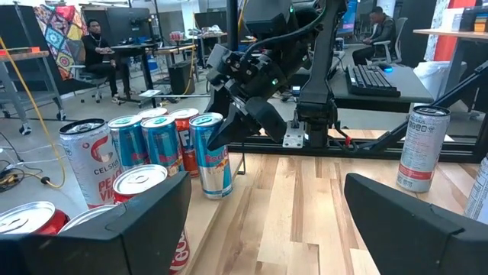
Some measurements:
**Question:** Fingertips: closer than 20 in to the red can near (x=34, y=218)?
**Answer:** yes

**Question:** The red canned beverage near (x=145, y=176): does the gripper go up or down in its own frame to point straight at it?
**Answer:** down

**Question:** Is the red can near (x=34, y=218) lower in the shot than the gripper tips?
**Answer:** yes

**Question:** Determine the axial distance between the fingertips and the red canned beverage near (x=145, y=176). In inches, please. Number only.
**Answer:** 5.3

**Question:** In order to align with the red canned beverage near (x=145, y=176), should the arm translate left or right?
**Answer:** left

